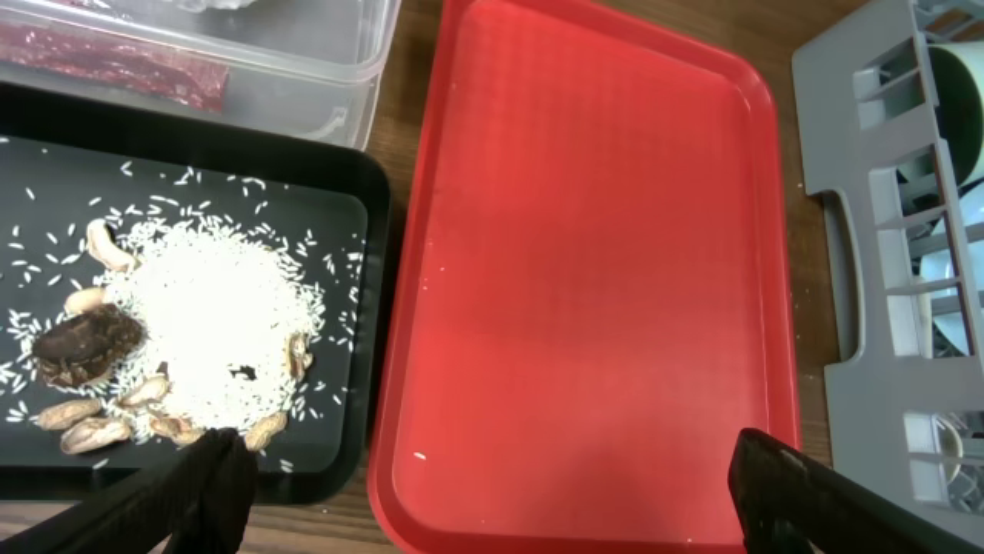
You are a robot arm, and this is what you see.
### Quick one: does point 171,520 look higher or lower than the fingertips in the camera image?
Lower.

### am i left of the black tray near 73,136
No.

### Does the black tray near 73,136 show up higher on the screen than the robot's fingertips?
Yes.

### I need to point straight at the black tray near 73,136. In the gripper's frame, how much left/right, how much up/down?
Left 22.7 cm, up 2.4 cm.

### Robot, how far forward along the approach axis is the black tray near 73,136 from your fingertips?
About 20.2 cm.

